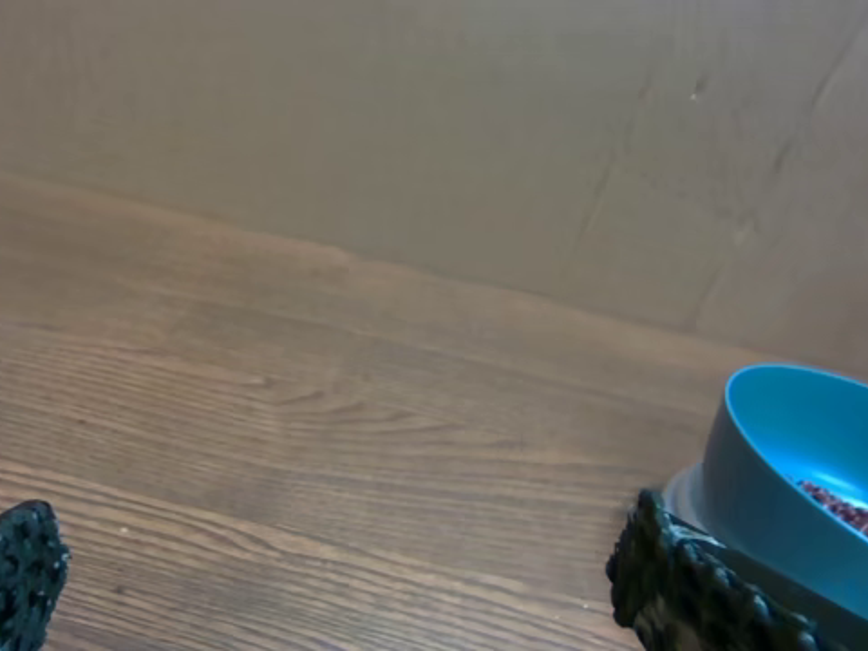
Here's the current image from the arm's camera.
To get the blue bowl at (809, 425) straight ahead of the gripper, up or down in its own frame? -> down
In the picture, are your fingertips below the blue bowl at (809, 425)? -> yes
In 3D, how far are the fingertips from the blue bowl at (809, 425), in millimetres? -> 380
